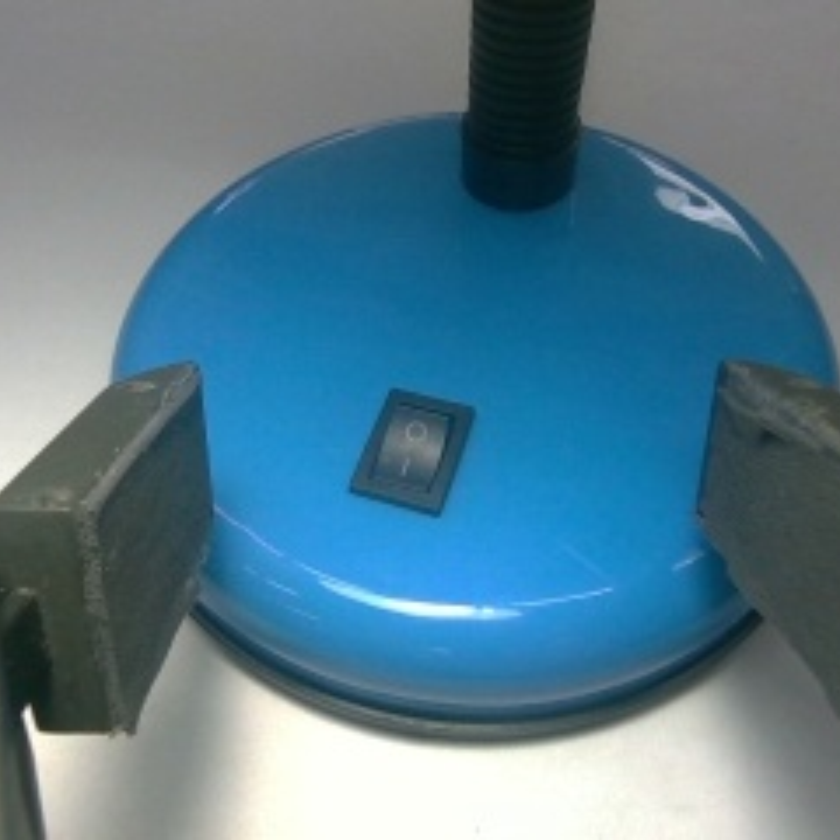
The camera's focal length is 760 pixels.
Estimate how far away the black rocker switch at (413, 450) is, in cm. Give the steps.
True size ≈ 1.4 cm
Edge pixels: (373, 437), (456, 464)
Apparent size = √((456 − 373)² + (464 − 437)²) = 87 px
Depth = focal length × true size ÷ apparent size = 760 × 1.4 ÷ 87 = 12.2 cm
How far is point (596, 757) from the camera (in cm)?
12.0
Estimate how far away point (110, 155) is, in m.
0.22
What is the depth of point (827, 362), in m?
0.14
